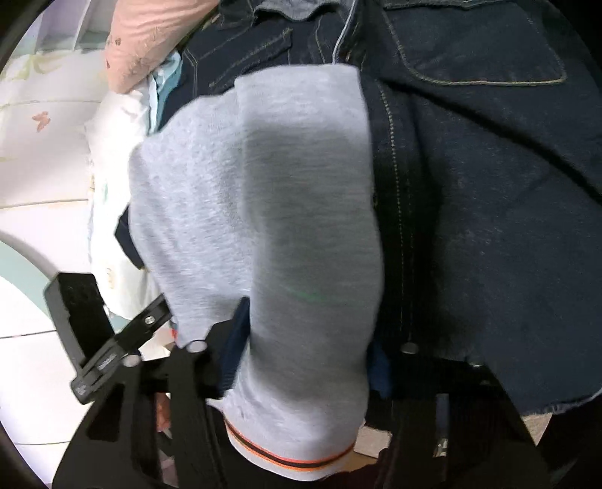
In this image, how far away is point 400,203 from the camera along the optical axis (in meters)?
0.120

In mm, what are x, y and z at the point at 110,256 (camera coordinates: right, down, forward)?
(-451, 19, 417)

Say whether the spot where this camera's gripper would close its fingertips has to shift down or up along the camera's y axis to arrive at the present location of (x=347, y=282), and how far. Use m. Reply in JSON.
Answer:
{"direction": "up", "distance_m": 0.023}

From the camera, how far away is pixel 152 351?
2.116 ft

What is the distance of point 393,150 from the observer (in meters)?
0.115

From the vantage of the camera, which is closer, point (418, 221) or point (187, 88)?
point (418, 221)

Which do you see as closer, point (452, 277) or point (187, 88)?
point (452, 277)

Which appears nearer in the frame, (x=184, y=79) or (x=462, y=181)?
(x=462, y=181)

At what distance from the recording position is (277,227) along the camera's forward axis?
89 mm

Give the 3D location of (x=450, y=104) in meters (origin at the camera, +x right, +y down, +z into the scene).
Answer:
(0.081, -0.077, 0.088)

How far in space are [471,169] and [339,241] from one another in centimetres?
8.3

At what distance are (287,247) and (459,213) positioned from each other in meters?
0.090

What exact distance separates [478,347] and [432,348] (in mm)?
30

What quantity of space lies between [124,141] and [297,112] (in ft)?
1.758

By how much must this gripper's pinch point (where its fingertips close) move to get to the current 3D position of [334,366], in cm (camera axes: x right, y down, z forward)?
(1.3, 1.1, -4.5)

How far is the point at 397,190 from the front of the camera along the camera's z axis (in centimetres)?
11.9

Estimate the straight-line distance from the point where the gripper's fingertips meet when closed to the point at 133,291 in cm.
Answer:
45.9

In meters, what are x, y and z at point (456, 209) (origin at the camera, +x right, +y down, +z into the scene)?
(0.081, -0.020, 0.100)

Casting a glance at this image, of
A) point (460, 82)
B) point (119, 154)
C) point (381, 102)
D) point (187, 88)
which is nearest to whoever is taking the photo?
point (460, 82)

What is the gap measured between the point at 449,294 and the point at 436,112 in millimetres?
102

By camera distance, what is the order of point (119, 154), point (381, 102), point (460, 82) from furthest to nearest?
point (119, 154) → point (381, 102) → point (460, 82)

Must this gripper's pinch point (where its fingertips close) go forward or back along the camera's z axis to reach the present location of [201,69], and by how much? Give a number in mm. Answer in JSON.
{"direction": "forward", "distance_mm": 97}

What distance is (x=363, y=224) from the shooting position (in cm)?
8.6

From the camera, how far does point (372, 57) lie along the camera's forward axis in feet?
0.340

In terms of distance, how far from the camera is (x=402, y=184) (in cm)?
11.7

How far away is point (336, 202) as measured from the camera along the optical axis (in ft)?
0.282

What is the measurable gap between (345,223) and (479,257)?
7.8cm
